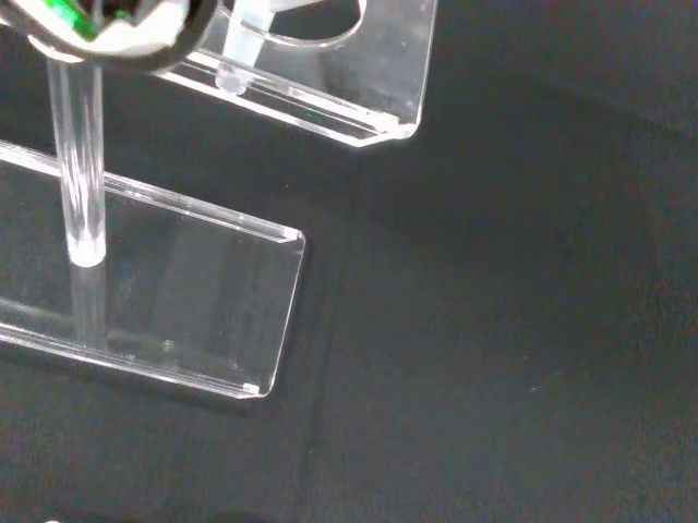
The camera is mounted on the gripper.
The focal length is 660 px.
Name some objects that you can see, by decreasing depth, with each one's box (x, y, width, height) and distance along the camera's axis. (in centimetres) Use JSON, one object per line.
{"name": "clear acrylic rack", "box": [0, 0, 436, 399], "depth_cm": 32.0}
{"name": "clear plastic test tube", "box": [48, 58, 58, 209], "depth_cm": 21.4}

